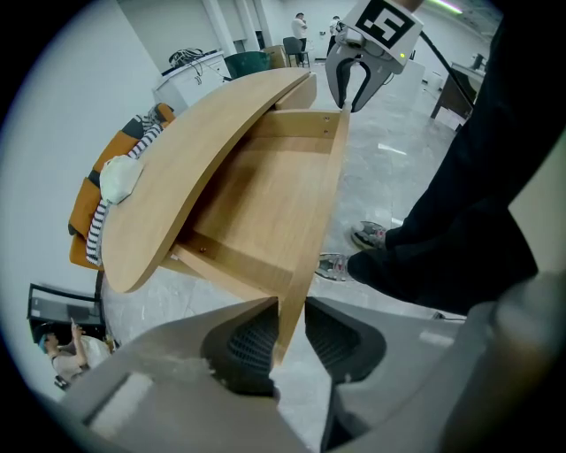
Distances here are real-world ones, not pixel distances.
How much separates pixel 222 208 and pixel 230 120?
6.82 inches

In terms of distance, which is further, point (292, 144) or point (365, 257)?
point (365, 257)

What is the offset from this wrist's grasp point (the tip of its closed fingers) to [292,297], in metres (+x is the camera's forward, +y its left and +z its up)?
(-0.006, 0.003, -0.001)

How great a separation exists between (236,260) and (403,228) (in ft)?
1.518

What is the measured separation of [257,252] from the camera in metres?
0.165

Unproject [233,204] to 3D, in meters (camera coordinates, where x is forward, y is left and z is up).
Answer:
(0.200, 0.084, 0.043)

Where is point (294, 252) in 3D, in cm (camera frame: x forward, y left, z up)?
(15.7, -0.9, -2.4)

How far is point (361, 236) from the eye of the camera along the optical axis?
1.539 ft

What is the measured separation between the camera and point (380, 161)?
620 millimetres

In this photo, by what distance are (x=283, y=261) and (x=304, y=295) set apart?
0.059 metres

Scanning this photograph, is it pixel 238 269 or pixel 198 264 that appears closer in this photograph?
pixel 198 264

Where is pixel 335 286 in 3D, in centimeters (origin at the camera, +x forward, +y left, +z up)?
(46.5, -18.4, -20.3)

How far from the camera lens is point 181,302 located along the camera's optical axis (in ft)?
1.812

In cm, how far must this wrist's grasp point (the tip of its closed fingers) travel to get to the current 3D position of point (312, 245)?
4.4

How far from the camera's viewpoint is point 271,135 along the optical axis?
0.800 feet

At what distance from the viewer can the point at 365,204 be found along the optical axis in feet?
1.818

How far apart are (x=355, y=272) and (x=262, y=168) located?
37.0cm

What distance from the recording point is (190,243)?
0.189m

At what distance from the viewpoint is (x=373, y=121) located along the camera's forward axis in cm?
75.8

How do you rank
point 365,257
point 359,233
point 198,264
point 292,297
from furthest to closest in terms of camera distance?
1. point 359,233
2. point 365,257
3. point 198,264
4. point 292,297

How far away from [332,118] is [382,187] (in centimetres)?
53.5

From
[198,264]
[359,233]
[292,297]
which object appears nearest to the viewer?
[292,297]

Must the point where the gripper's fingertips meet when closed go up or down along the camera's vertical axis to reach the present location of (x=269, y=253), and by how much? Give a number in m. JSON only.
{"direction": "up", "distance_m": 0.027}

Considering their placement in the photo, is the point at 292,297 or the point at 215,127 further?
the point at 215,127

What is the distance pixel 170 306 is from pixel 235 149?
2.831ft

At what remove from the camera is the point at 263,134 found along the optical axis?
246 mm

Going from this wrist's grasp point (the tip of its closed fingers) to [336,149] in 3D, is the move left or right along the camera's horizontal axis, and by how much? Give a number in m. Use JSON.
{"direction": "right", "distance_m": 0.049}
